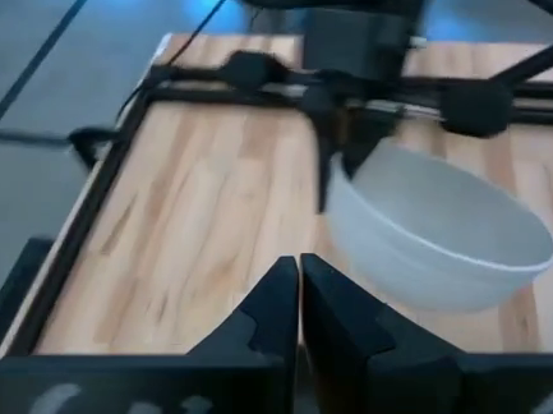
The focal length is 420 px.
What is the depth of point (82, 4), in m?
2.511
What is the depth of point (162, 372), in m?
0.035
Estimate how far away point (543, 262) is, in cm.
24.3
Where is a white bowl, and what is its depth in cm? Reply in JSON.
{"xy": [419, 216], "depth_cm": 31.8}
